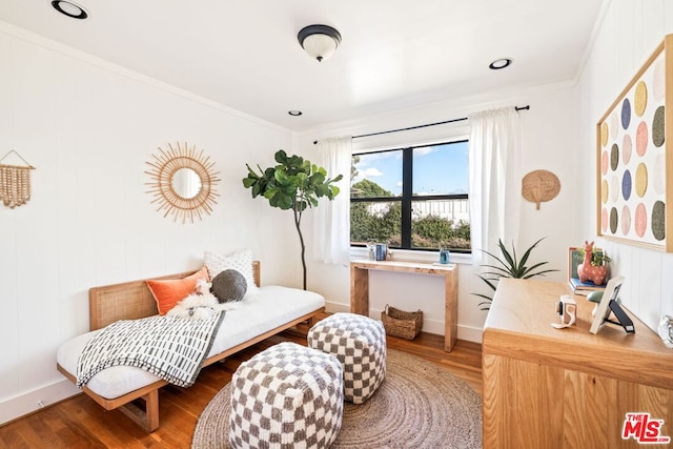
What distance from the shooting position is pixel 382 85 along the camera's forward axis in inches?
110

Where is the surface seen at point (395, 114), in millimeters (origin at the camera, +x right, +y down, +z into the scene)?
(697, -1295, 3463)

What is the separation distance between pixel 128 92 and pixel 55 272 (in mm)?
1534

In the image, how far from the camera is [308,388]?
1.52 meters

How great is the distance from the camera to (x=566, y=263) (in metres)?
2.69

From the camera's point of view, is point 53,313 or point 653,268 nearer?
point 653,268

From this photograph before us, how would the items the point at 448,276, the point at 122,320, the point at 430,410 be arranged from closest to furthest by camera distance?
the point at 430,410, the point at 122,320, the point at 448,276

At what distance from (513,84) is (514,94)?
0.38ft

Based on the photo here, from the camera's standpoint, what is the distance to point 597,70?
74.7 inches

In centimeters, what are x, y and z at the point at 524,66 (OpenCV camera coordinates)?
(154, -129, 242)

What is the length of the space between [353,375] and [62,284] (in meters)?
2.19

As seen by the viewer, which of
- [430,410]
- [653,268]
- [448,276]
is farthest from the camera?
[448,276]

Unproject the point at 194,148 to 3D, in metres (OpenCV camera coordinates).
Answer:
(-1.45, -0.77, 3.01)

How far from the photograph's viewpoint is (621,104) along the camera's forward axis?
1336 mm

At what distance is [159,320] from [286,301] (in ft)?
3.68

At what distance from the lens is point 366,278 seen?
3.62 meters

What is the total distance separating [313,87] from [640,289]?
269 centimetres

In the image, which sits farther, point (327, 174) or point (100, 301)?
point (327, 174)

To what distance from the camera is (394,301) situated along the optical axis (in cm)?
352

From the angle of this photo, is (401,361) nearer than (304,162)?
Yes

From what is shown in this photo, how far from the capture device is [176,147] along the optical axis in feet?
9.36

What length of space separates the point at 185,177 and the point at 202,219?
46 cm

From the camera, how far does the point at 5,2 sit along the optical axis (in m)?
1.69
